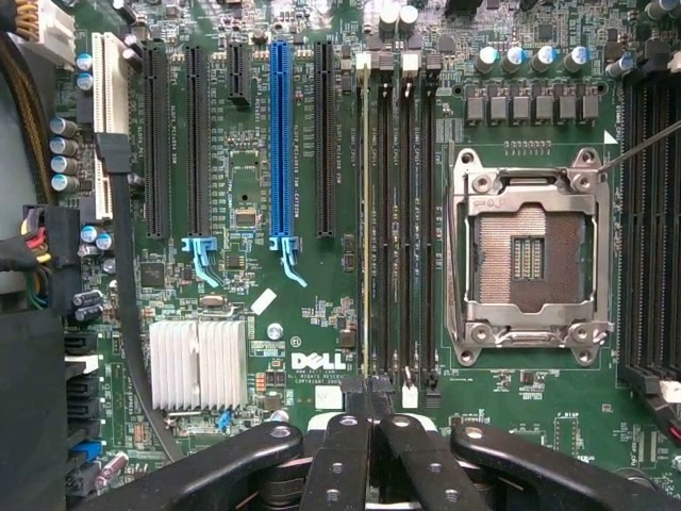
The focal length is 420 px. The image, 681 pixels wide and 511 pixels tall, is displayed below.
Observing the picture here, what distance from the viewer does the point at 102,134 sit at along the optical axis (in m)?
0.186

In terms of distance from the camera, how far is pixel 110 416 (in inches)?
8.46

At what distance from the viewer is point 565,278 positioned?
0.199 meters

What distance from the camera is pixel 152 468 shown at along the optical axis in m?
0.215

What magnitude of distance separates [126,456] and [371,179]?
189mm

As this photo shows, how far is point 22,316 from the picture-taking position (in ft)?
0.551

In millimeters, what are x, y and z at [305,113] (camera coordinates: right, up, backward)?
(-16, 72, -204)

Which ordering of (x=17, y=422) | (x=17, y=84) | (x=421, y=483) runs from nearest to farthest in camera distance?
(x=421, y=483) < (x=17, y=422) < (x=17, y=84)

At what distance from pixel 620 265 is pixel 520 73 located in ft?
0.340

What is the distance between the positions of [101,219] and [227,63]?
9.9 cm

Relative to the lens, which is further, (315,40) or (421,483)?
(315,40)

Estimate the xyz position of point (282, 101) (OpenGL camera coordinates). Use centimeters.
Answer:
(-2.7, 7.6, -19.9)

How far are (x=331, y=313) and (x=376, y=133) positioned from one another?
0.090 metres

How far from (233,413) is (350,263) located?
0.096 m

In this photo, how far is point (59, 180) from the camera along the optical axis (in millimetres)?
202

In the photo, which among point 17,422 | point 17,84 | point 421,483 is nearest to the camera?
point 421,483

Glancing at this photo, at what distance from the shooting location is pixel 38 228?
183mm

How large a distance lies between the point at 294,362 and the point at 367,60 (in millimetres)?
145

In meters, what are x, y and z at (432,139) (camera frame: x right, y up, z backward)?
(0.044, 0.058, -0.199)

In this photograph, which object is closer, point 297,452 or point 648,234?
point 297,452

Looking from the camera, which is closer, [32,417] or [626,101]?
[32,417]

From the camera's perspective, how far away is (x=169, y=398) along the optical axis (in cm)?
20.1

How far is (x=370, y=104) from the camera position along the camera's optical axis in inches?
7.87
